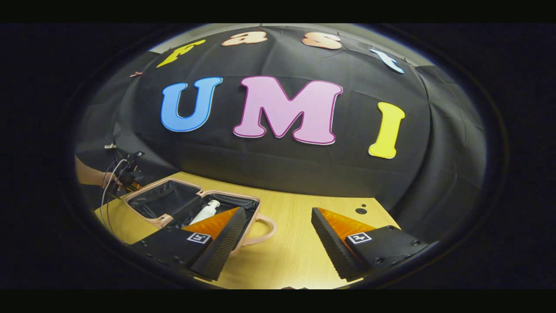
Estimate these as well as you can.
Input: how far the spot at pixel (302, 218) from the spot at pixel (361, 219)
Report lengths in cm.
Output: 26.0cm
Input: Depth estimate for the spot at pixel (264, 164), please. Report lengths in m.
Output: 0.565m
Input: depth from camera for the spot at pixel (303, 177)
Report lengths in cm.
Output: 57.9cm
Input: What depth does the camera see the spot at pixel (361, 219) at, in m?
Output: 0.453m
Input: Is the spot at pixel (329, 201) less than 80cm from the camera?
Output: yep
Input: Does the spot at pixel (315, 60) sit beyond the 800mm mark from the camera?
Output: nope
